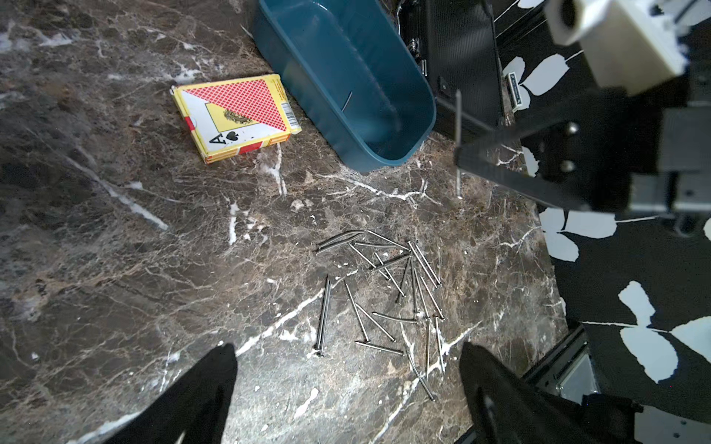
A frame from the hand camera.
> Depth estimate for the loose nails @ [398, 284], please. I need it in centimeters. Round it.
34 centimeters
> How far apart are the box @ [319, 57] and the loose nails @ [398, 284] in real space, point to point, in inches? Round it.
12 inches
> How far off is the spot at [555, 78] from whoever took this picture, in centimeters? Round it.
62 centimeters
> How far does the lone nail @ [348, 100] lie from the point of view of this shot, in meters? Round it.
0.35 meters
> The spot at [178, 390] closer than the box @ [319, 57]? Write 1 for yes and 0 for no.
1
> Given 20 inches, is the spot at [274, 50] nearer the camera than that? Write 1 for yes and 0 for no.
1
